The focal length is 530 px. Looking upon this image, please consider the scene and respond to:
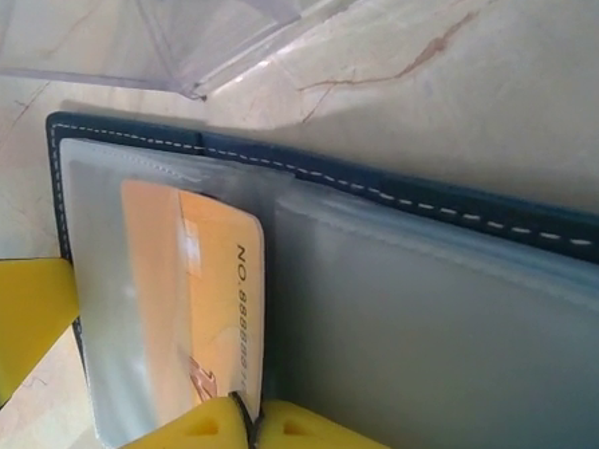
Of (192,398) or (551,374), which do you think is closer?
(551,374)

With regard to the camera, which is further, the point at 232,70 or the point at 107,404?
the point at 107,404

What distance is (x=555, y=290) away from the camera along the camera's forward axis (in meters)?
0.07

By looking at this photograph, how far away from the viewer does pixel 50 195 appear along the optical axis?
156mm

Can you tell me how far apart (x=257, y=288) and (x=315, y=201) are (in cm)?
1.7

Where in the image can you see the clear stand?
(130, 2)

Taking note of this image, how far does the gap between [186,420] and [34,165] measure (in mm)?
113

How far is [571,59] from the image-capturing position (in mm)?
65

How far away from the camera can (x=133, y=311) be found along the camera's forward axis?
122mm

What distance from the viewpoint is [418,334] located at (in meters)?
0.08

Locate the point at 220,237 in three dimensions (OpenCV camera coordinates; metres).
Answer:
(-0.013, 0.002, 0.088)

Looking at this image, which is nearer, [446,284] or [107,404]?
[446,284]

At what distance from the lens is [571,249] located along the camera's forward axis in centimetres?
6.7

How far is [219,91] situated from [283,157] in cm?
2.0

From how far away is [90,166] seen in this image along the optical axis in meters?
0.12

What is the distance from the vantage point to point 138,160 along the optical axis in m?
0.11

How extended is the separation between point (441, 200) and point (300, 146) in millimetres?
28

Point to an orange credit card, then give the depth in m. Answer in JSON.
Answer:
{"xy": [190, 290], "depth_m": 0.100}

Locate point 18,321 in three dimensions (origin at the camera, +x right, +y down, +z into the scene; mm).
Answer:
(-68, 23, 121)
